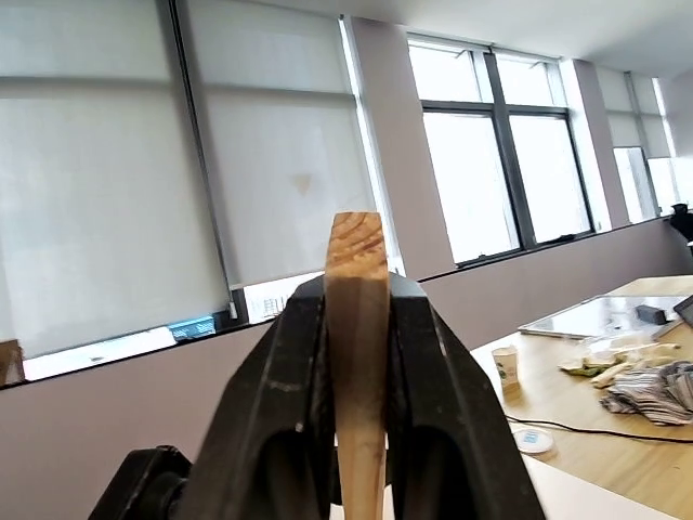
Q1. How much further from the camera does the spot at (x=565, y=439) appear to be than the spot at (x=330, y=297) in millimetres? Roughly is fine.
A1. Approximately 551 millimetres.

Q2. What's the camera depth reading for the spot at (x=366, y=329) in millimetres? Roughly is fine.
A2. About 74 millimetres from the camera.

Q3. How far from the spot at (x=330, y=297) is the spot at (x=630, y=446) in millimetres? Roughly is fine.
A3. Best guess: 749 millimetres.

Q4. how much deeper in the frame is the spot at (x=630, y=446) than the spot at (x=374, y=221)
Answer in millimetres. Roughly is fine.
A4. Estimated 472 millimetres.

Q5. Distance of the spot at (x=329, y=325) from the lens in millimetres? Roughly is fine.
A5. Around 73 millimetres.

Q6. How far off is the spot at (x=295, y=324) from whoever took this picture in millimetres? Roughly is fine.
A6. Approximately 69 millimetres.

